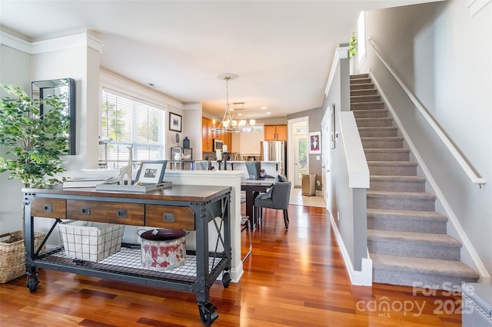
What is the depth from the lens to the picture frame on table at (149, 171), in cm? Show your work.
Edges: (137, 173), (164, 173)
True size across the line of sight ≈ 24.0 cm
Apparent size = 164 - 137 = 27 px
Focal length ≈ 230 px
Depth = focal length × true size / apparent size = 230 × 24.0 / 27 = 204.4 cm
